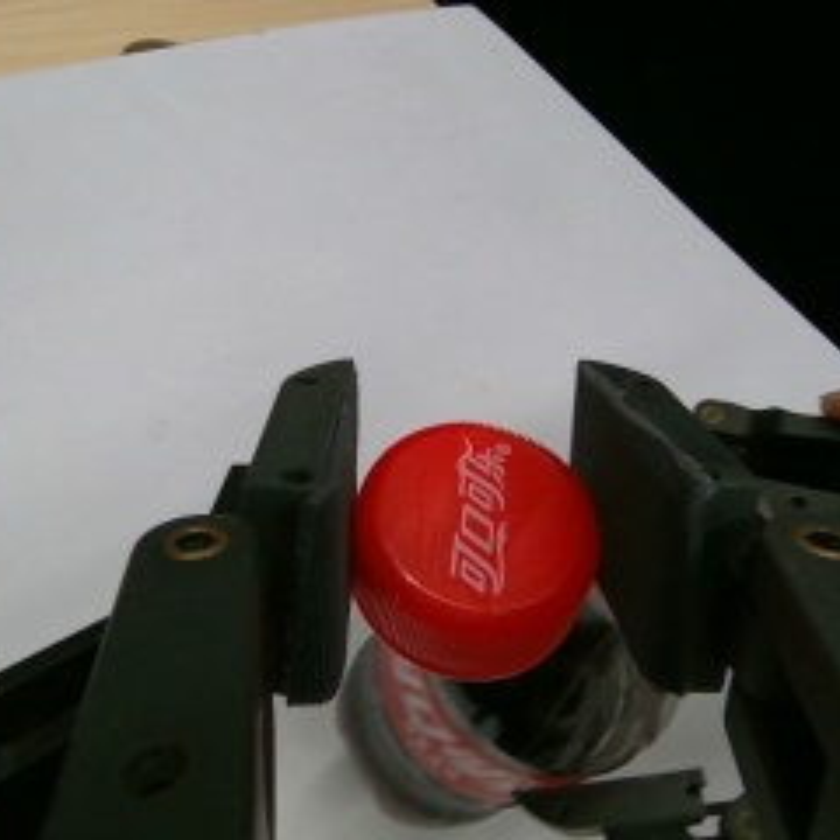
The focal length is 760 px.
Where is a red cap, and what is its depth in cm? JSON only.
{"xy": [474, 551], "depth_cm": 9.3}
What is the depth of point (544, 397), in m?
0.381
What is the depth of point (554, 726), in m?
0.156
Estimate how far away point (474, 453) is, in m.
0.105
